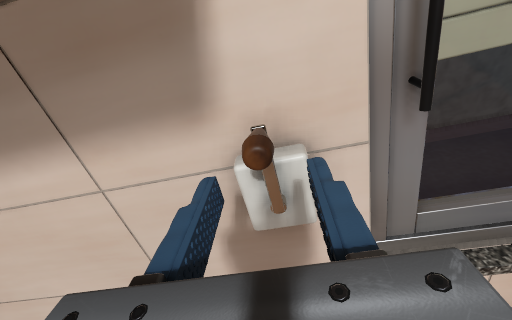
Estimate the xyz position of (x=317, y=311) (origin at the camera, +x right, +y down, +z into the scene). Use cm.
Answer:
(1.3, 3.3, 5.3)

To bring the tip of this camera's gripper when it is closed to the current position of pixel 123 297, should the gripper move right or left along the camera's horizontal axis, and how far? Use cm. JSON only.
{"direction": "left", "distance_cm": 4.2}

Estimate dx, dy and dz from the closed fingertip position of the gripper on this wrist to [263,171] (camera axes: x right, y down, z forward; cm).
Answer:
(0.3, -0.2, 8.5)

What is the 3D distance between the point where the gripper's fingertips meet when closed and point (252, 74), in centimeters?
12.8

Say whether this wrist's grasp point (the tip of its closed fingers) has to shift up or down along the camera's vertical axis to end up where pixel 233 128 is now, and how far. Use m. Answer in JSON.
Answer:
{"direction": "up", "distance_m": 0.047}

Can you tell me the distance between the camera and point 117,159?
295 mm

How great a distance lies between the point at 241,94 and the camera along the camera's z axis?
249 mm

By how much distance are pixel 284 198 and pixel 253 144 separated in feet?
0.361

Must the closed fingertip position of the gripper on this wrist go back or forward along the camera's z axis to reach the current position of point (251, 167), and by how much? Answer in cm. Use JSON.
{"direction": "forward", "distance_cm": 3.0}

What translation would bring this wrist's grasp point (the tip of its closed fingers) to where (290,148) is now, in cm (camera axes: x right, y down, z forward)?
(3.2, -2.5, 11.1)

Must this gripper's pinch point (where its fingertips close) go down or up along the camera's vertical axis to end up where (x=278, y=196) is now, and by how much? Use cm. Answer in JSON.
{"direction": "down", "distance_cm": 2.5}

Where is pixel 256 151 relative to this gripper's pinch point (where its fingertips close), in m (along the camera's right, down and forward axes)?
(-0.004, -0.019, 0.023)

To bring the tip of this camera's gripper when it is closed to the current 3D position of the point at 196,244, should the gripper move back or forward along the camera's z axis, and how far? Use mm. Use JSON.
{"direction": "back", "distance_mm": 45}

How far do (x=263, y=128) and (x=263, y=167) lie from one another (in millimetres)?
46

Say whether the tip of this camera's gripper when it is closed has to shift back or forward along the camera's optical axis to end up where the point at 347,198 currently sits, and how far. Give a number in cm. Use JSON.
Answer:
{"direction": "back", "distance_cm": 5.0}

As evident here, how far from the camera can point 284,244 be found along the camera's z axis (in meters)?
0.361

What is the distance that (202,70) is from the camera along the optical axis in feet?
0.781

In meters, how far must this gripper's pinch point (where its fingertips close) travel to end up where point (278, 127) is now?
0.123

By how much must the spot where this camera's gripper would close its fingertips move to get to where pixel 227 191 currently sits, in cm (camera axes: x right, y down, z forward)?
(-4.1, 2.7, 16.0)
